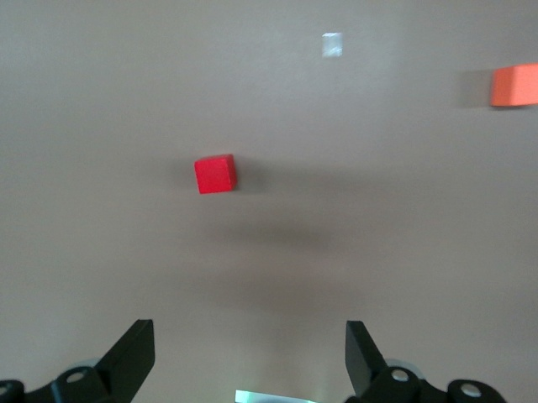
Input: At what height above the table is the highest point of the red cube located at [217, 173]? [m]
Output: It reaches 0.046m.
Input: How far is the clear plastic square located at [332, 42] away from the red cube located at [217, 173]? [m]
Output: I'd say 0.246m.
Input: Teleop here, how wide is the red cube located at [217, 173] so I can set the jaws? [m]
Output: Roughly 0.056m.
